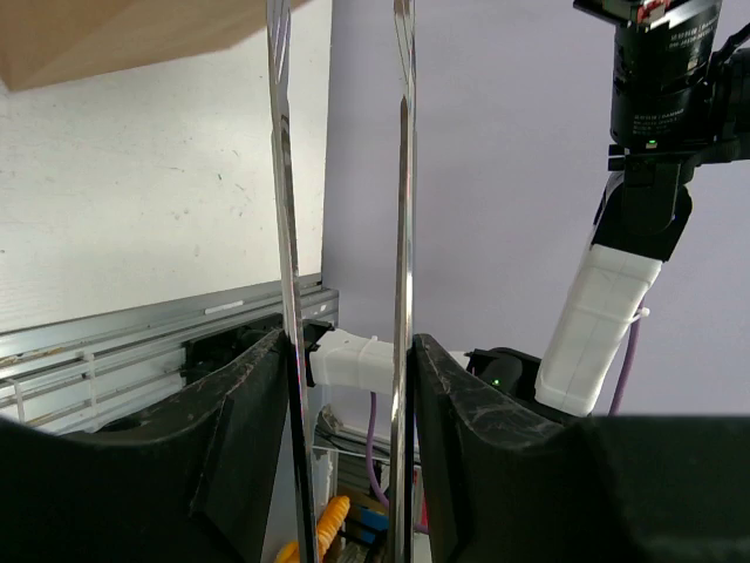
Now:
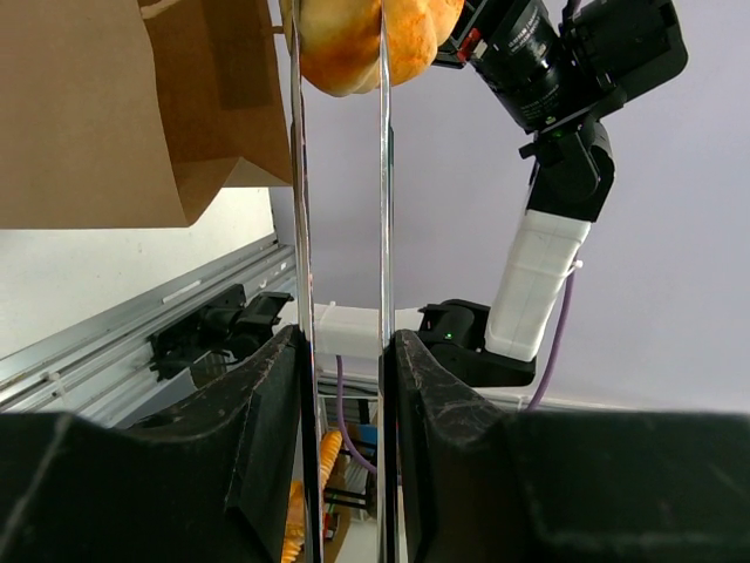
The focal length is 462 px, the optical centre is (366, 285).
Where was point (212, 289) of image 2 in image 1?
[253, 312]
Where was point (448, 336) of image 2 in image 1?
[495, 382]
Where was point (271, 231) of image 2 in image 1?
[317, 271]
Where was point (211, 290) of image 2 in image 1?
[252, 313]
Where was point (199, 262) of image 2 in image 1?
[247, 281]
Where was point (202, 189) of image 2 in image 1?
moved
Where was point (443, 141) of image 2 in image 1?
[502, 206]
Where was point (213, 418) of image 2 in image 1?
on the gripper
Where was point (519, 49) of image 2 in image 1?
moved
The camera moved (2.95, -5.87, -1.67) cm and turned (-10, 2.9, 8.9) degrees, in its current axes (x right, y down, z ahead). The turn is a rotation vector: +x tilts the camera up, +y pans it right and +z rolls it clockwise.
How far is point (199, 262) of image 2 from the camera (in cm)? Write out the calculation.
In image 1: (247, 281)
Lens distortion: small
Corrected for the turn = (247, 281) rotated by (10, -2.9, -8.9) degrees = (214, 220)
Shift in y = 220 - 262 = -42 px
Pixels from centre = 220 - 285 = -65 px
Depth = (focal length × move down - pixels from centre × move ahead) / shift = (462 × (-5.87) - (-65) × (-1.67)) / (-42) = (-2711.94 - 108.55) / (-42) = -2820.49 / (-42) = 67.2 cm
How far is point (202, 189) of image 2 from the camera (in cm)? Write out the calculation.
In image 1: it moved, so can't triangulate
Depth ≈ 24.0 cm
